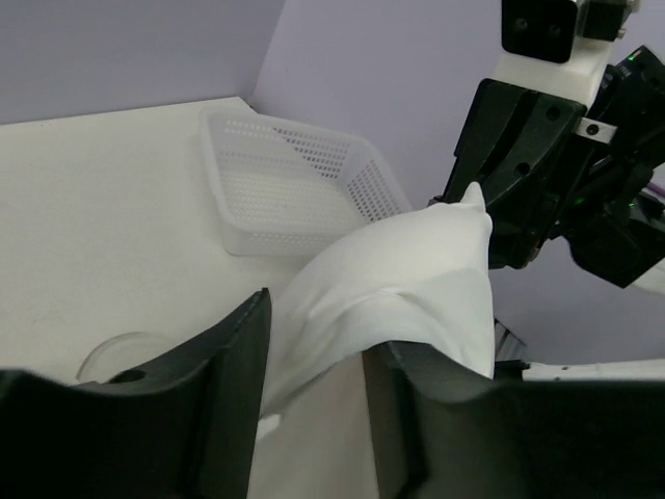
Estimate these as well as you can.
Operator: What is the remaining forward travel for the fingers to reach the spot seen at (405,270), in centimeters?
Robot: 0.5
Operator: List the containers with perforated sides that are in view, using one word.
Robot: Basket
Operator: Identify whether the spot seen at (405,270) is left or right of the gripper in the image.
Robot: right
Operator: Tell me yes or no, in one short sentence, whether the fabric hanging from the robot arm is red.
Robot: No, the fabric is white.
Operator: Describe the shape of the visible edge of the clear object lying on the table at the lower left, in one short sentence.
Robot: Its visible edge is curved like part of a circle.
